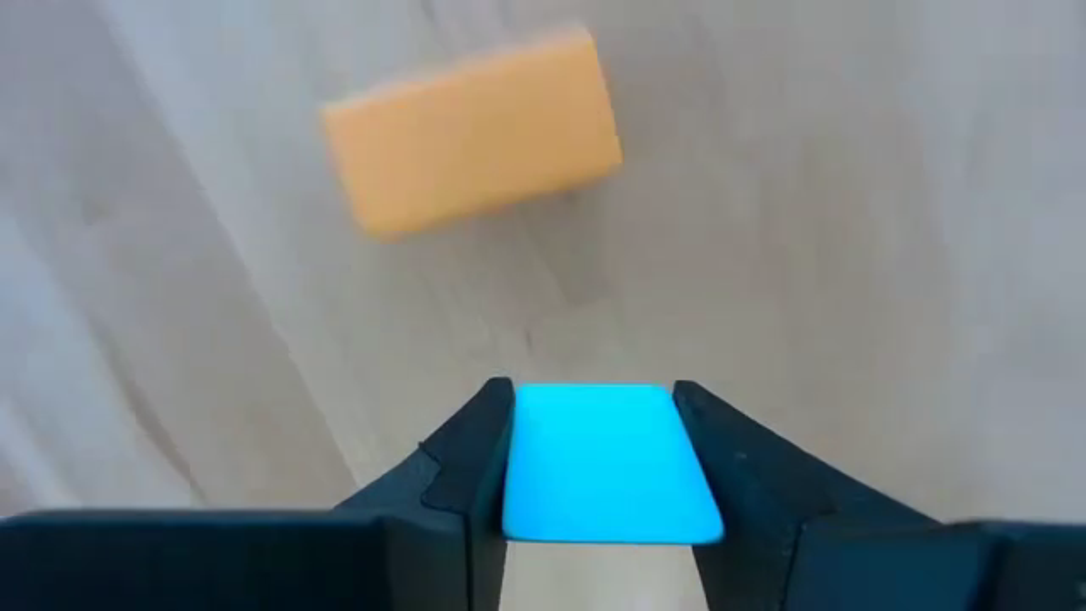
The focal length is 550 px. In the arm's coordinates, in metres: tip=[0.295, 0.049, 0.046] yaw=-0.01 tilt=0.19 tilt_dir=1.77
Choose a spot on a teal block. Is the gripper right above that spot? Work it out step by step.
Teal block: at (593, 467)
Where the gripper would land: (598, 406)
Gap right in the picture ≈ -0.002 m
Gap up in the picture ≈ 0.001 m
Picture right, in the arm's axes = (cos(yaw), sin(yaw)) = (cos(-0.01), sin(-0.01)) = (1.000, -0.010)
Picture up, in the arm's axes = (-sin(yaw), cos(yaw)) = (0.010, 1.000)
Move = gap right × picture right + gap up × picture up = -0.002 × (1.000, -0.010) + 0.001 × (0.010, 1.000) = (-0.002, 0.001) m
New position = tip + move = (0.295, 0.049) + (-0.002, 0.001) = (0.293, 0.050) m
Length of the move = √((-0.002)² + 0.001²) = 0.002 m
Lined up (within 0.02 m)? 0.002 < 0.02, so yes
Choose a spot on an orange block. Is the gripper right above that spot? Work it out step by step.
Orange block: at (472, 129)
Where the gripper would land: (598, 406)
Gap right in the picture ≈ -0.028 m
Gap up in the picture ≈ 0.056 m
Picture right, in the arm's axes = (cos(yaw), sin(yaw)) = (cos(-0.01), sin(-0.01)) = (1.000, -0.010)
Picture up, in the arm's axes = (-sin(yaw), cos(yaw)) = (0.010, 1.000)
Move = gap right × picture right + gap up × picture up = -0.028 × (1.000, -0.010) + 0.056 × (0.010, 1.000) = (-0.027, 0.056) m
New position = tip + move = (0.295, 0.049) + (-0.027, 0.056) = (0.268, 0.105) m
Length of the move = √((-0.027)² + 0.056²) = 0.062 m
Lined up (within 0.02 m)? 0.062 ≥ 0.02, so no
